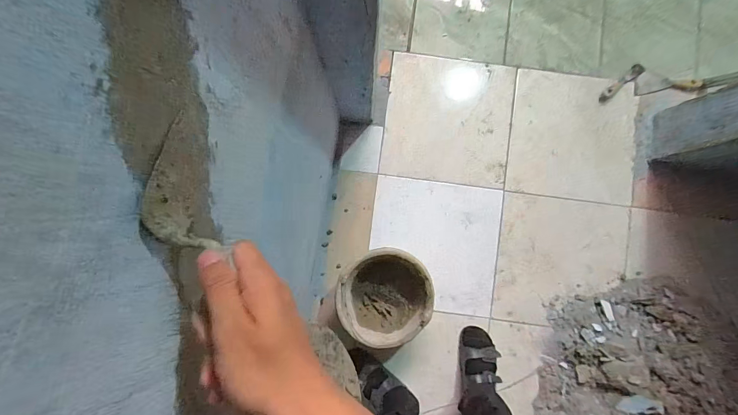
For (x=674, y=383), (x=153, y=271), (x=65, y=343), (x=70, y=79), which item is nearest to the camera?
(x=70, y=79)

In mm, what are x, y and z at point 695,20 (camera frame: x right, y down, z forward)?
(1057, -604, 1129)

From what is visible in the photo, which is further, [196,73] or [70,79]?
[196,73]

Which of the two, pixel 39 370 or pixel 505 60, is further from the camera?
pixel 505 60

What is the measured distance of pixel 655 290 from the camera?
1.068m

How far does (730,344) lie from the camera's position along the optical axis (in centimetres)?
106.1

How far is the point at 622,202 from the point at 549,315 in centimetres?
43.9

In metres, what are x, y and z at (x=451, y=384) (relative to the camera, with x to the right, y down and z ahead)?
(0.257, 0.548, 1.080)

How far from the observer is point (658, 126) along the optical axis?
1110 millimetres

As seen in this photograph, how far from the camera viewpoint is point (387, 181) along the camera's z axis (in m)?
1.124

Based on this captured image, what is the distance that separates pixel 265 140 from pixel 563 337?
3.553 ft

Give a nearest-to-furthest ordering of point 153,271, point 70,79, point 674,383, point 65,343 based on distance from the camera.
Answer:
point 70,79 < point 65,343 < point 153,271 < point 674,383

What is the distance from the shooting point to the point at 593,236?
1127mm

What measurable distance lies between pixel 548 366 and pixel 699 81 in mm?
1023

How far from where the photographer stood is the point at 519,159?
1121 mm

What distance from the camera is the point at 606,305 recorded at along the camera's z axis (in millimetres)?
1081

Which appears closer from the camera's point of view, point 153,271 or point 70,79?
point 70,79

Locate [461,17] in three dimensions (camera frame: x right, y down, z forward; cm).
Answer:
(30.7, -63.4, 116.3)

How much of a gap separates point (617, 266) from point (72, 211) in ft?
4.403

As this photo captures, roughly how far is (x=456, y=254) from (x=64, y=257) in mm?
1028

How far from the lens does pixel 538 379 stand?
3.562ft

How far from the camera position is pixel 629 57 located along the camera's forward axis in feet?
3.735

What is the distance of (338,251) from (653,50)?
121.6 cm
